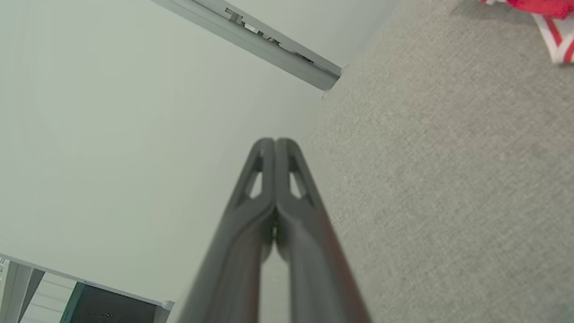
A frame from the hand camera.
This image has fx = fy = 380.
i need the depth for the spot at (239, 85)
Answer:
77.5 cm
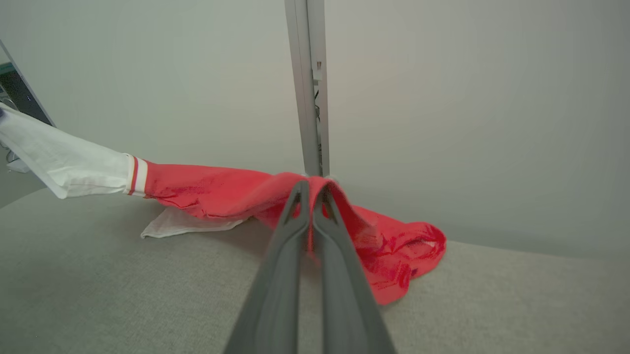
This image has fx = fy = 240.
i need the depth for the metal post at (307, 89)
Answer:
47.9 cm
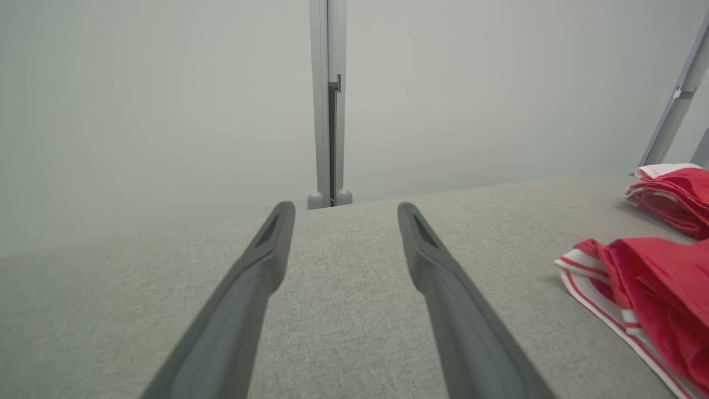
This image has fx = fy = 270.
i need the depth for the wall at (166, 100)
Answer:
49.2 cm
